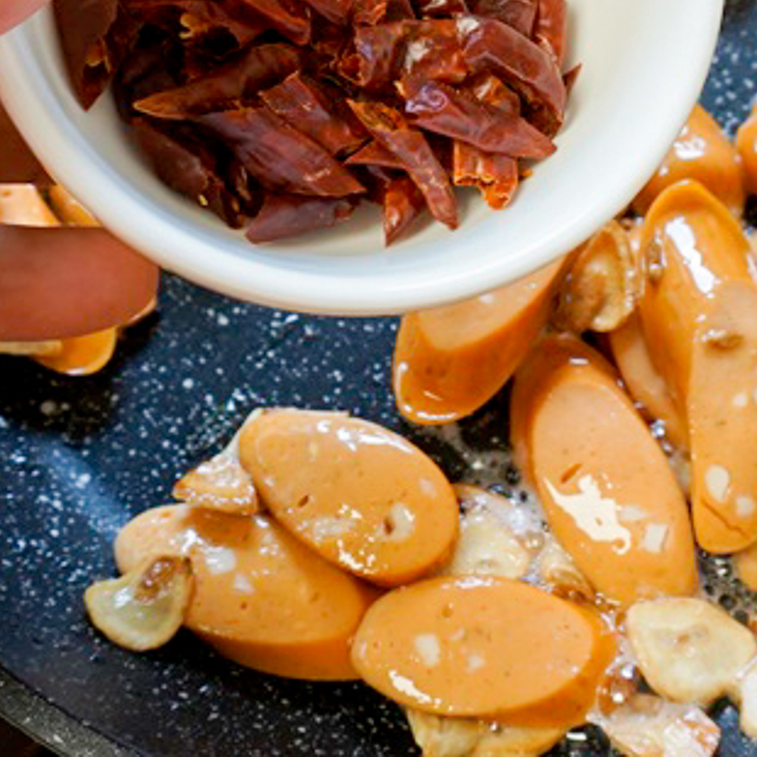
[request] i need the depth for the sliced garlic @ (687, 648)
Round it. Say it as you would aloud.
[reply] Thirty-five centimetres.
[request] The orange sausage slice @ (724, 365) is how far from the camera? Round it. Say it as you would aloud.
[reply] Thirty-six centimetres.
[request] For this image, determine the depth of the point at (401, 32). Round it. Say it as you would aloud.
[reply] Thirty-two centimetres.
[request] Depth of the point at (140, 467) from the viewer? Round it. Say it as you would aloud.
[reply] Thirty-seven centimetres.
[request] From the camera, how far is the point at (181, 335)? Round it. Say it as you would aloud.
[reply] Thirty-eight centimetres.
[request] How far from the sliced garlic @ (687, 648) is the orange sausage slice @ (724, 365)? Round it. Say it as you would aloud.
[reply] Four centimetres.
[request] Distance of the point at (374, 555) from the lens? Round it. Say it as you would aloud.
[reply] Thirty-five centimetres.
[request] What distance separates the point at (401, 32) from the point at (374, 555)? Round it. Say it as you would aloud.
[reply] Eight centimetres.
